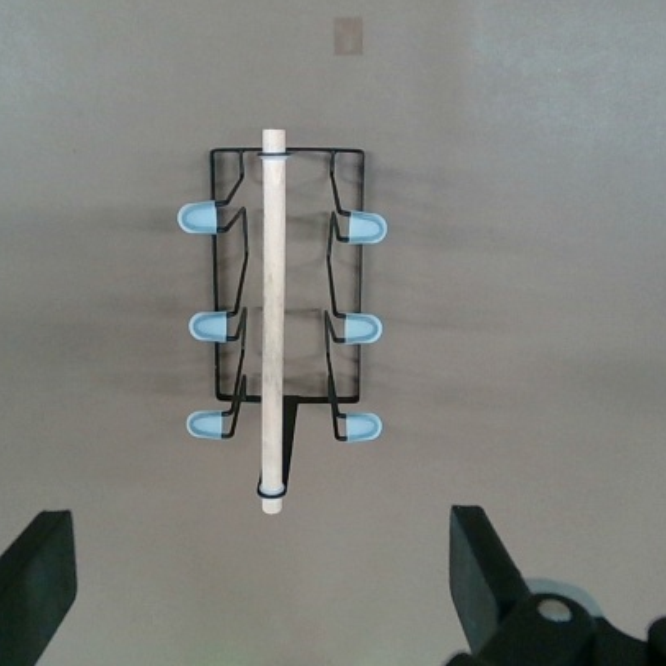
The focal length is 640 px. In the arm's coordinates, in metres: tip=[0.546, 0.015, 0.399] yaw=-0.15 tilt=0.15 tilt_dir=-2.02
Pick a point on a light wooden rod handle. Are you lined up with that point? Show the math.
Light wooden rod handle: at (271, 323)
Going straight down, the gripper lands at: (313, 244)
Offset right in the picture ≈ -0.021 m
Offset up in the picture ≈ -0.019 m
Picture right, in the arm's axes = (cos(yaw), sin(yaw)) = (cos(-0.15), sin(-0.15)) = (0.989, -0.149)
Picture up, in the arm's axes = (-sin(yaw), cos(yaw)) = (0.149, 0.989)
Move = offset right × picture right + offset up × picture up = -0.021 × (0.989, -0.149) + (-0.019) × (0.149, 0.989) = (-0.024, -0.016) m
New position = tip + move = (0.546, 0.015) + (-0.024, -0.016) = (0.522, -0.001) m
Distance to move = √((-0.024)² + (-0.016)²) = 0.029 m
Lined up (within 0.02 m)? 0.029 ≥ 0.02, so no
